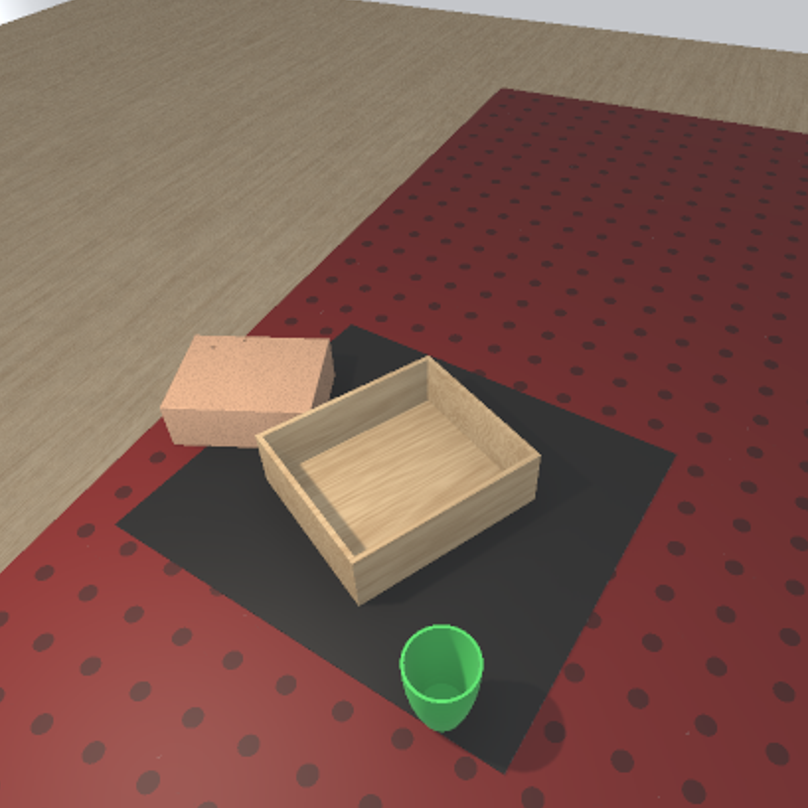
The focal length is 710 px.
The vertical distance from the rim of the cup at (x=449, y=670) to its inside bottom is 72 mm.
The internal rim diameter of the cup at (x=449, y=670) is 55 mm.
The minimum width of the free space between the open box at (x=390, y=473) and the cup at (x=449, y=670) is 89 mm.
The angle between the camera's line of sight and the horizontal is 43 deg.
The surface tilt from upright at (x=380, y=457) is 90 deg.
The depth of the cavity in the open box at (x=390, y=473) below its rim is 61 mm.
